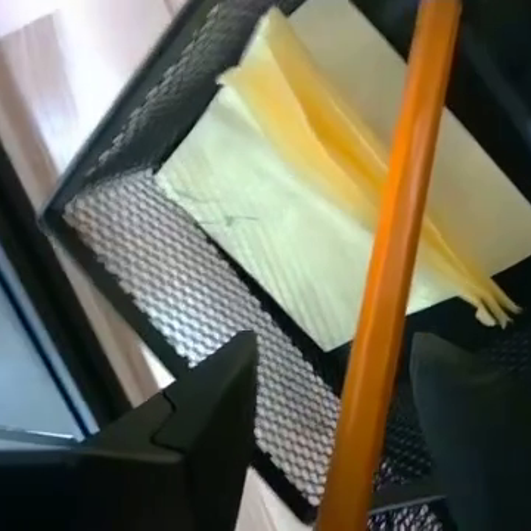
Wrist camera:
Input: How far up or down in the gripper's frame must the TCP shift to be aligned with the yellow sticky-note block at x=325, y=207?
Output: up 2.9 cm
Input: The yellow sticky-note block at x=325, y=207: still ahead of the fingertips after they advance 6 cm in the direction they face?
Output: nope
